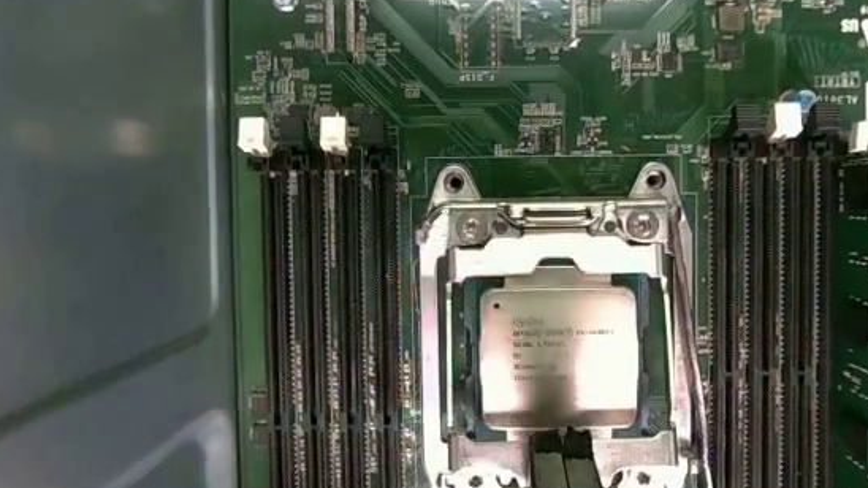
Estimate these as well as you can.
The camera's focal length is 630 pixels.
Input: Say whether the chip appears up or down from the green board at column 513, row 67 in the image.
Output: down
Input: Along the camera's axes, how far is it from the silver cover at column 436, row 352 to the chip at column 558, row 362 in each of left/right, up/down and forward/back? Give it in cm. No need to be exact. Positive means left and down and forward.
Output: [-3, +0, -1]
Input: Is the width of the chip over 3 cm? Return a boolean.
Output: true
